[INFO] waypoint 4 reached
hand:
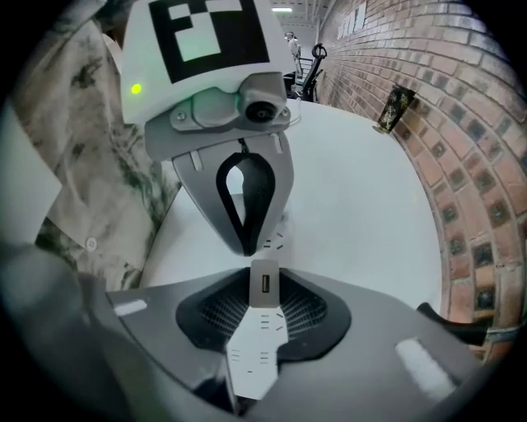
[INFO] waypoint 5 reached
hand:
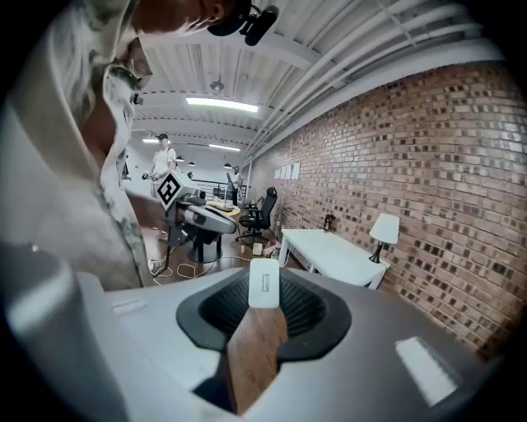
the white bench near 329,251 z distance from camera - 0.834 m
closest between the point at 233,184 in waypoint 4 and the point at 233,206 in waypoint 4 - The point at 233,206 in waypoint 4
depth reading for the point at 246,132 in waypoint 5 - 3.918 m
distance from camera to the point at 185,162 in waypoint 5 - 4.498 m
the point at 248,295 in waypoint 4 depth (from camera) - 0.075 m
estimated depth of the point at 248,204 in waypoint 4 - 0.136 m
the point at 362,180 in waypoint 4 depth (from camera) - 0.206 m
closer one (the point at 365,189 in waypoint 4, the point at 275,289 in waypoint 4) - The point at 275,289 in waypoint 4
